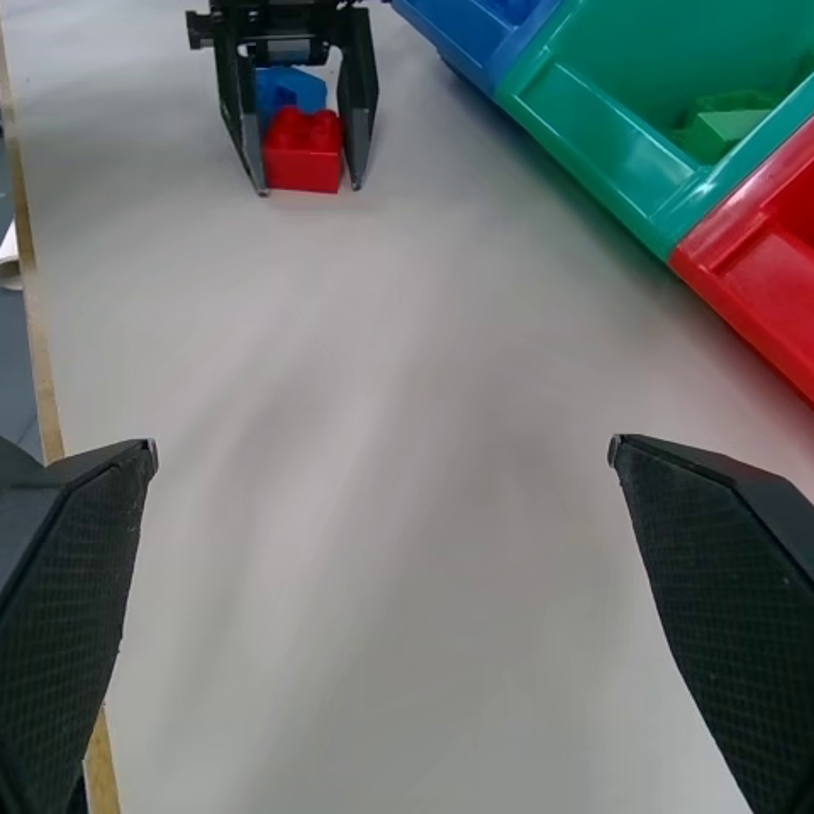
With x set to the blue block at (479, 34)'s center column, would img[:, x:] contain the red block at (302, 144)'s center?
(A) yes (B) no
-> (B)
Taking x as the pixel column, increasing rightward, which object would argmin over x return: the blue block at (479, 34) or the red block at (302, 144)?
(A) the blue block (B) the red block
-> (B)
